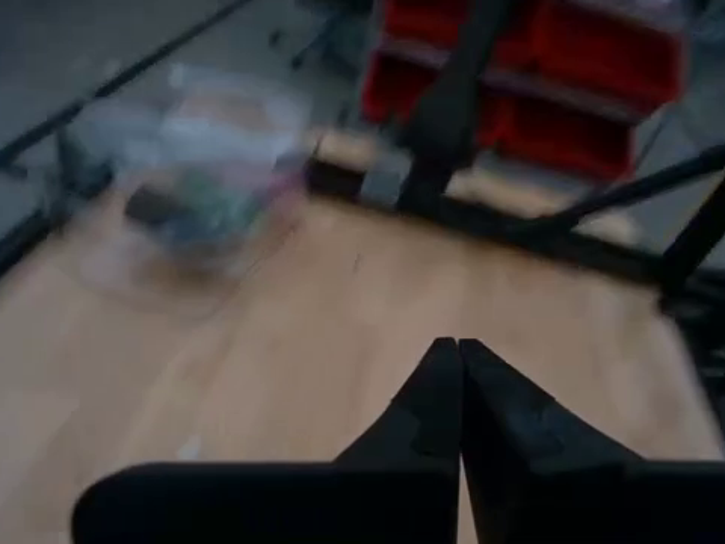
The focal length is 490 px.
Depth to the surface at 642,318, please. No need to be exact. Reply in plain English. Along the camera's viewing axis, the surface at 642,318 is 61 cm out.
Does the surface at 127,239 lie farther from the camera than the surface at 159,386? yes
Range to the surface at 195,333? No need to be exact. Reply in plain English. The surface at 195,333 sits 46 cm from the camera.
